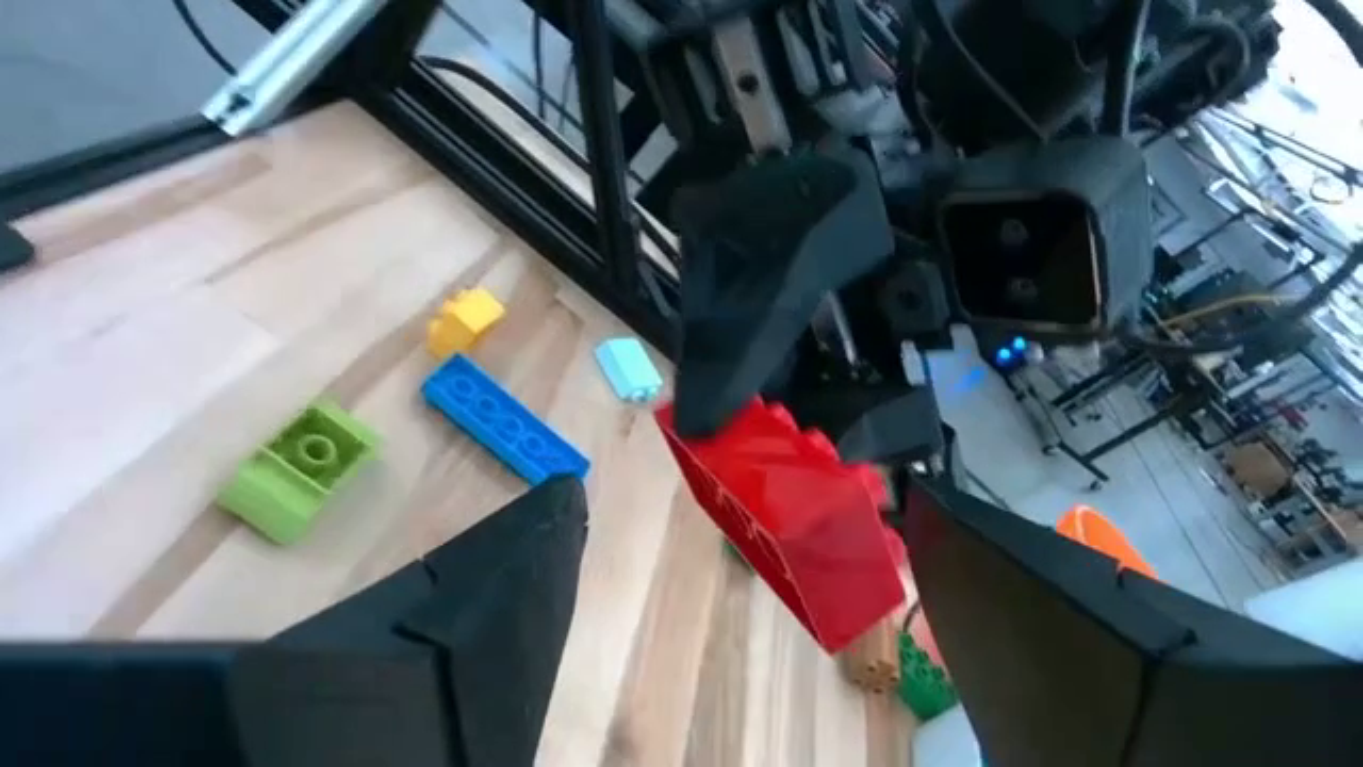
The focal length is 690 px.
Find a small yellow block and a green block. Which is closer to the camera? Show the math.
Small yellow block: pixel (471, 312), depth ≈ 37.0 cm
Green block: pixel (286, 480), depth ≈ 26.2 cm
Compare the depths: 26.2 < 37.0
Closer to the camera: green block
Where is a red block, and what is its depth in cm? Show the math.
Position in the image: (793, 501)
Edge pixels: (732, 422), (891, 610)
Size in the image = √((891 - 732)² + (610 - 422)²) = 246 px
Actual size ≈ 4.8 cm
Distance from the camera = focal length × actual size / size in the image = 690 × 4.8 / 246 = 13.5 cm
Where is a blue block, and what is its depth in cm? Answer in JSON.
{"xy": [461, 393], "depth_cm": 35.7}
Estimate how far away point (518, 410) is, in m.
0.38
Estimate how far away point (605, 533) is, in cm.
38.5
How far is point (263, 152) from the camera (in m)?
0.38
